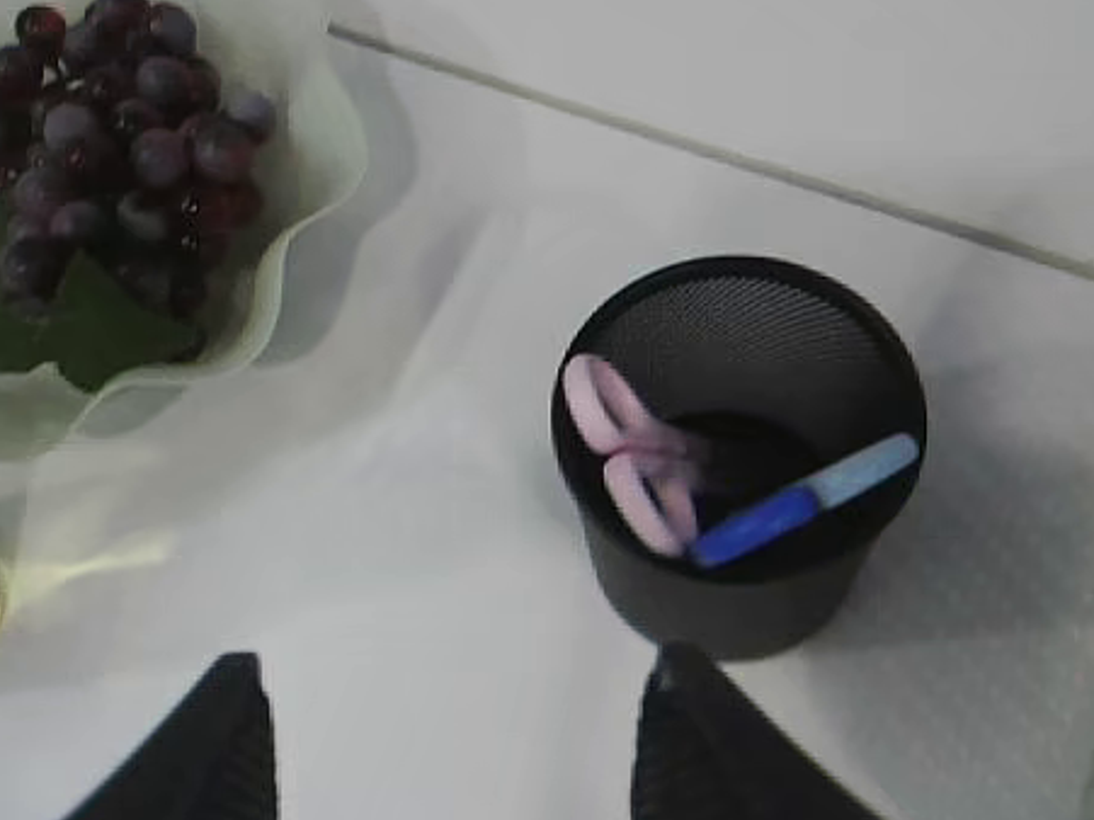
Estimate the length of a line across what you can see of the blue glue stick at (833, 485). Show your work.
Physical size ≈ 5.3 cm
Edges: (694, 560), (914, 443)
Size in the image = √((914 - 694)² + (560 - 443)²) = 249 px
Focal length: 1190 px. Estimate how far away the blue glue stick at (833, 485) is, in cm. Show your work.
Depth = focal length × physical size / size in the image = 1190 × 5.3 / 249 = 25.3 cm
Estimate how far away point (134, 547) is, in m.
0.400
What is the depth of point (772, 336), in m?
0.305
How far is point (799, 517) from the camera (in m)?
0.250
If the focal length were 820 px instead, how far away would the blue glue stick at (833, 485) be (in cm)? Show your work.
Depth = focal length × physical size / size in the image = 820 × 5.3 / 249 = 17.5 cm
